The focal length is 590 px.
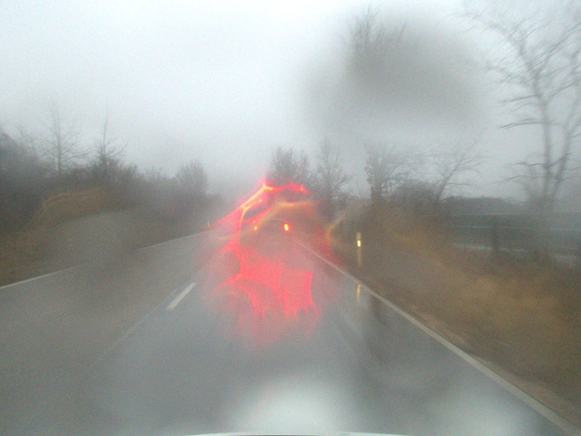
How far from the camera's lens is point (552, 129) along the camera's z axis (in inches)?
614

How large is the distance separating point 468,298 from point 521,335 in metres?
3.38

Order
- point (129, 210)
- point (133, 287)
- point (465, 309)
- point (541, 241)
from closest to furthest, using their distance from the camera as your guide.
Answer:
point (465, 309) < point (133, 287) < point (541, 241) < point (129, 210)

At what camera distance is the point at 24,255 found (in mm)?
20526

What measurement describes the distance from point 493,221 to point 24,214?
18.1m

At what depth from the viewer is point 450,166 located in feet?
76.0

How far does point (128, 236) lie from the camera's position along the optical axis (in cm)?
3777

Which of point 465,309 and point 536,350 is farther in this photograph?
point 465,309

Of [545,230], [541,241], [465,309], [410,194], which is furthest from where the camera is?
[410,194]

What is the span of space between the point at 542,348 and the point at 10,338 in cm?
654

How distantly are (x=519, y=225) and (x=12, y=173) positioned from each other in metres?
19.9

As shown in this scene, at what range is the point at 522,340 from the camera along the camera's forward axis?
25.0 feet

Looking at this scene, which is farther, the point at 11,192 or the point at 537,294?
the point at 11,192

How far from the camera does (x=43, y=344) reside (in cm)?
703

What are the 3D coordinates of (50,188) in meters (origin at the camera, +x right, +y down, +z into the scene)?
(-11.99, -1.41, 28.92)

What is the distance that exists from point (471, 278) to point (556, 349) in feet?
35.6

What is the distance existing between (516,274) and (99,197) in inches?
1048

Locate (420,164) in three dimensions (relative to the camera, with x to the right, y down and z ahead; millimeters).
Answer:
(6400, -2490, 29043)

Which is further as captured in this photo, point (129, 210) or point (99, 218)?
point (129, 210)

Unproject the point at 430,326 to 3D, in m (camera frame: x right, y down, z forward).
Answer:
(2.09, 1.55, 8.86)

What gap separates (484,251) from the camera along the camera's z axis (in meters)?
17.8

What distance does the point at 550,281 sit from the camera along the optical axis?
13657mm

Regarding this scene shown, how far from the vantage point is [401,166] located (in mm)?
27907
